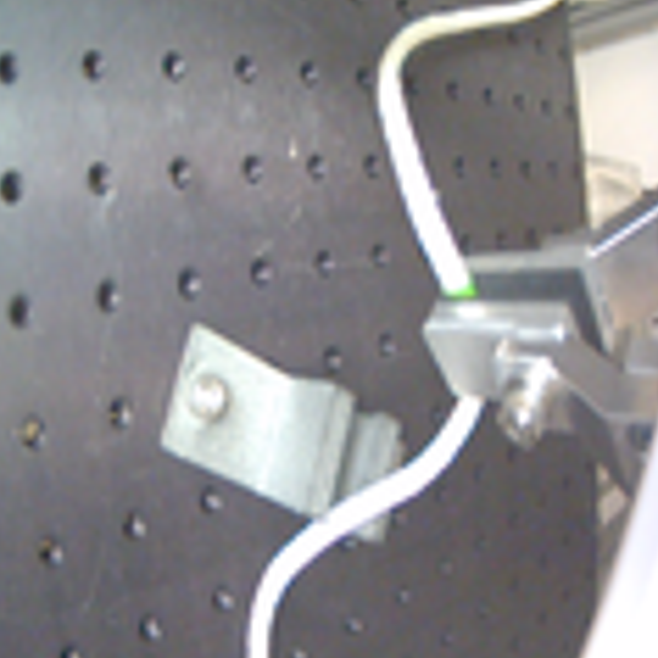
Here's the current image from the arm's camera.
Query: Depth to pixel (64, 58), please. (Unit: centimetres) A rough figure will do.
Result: 14
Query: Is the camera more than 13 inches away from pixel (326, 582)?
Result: Nope
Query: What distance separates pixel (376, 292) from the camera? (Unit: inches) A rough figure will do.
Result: 8
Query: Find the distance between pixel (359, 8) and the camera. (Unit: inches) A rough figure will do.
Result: 8
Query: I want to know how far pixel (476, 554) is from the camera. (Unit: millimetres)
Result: 246
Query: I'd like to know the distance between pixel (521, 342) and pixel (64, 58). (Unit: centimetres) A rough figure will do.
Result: 13
